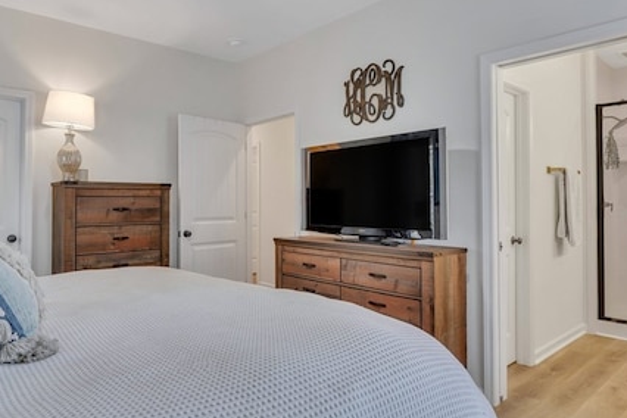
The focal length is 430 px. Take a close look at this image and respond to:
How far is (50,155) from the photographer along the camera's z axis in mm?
3275

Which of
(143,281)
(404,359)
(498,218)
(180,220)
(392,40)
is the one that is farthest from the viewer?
(180,220)

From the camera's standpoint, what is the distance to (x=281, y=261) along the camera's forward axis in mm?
3402

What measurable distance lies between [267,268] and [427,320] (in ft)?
10.7

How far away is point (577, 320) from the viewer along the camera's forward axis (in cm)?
402

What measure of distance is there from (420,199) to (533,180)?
1122 millimetres

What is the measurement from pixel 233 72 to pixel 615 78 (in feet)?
12.2

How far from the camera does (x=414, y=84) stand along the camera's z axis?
3.05 m

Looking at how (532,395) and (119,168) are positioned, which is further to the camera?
(119,168)

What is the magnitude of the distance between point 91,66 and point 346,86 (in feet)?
7.10

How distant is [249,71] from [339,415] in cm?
407

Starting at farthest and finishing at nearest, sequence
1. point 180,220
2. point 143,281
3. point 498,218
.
point 180,220 > point 498,218 > point 143,281

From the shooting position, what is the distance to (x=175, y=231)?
401 cm

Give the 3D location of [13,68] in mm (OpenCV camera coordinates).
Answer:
(-2309, -1084, 3064)

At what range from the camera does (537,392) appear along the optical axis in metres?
2.88

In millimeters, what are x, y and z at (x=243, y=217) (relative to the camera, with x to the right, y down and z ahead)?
(-744, 78, 4437)

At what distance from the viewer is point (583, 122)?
161 inches

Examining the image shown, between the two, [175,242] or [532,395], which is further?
[175,242]

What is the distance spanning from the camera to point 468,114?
2.77m

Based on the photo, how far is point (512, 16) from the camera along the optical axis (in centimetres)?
256

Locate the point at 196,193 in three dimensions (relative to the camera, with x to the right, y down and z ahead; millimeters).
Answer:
(-1134, -153, 4035)

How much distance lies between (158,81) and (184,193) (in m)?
1.09

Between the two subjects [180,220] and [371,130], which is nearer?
[371,130]
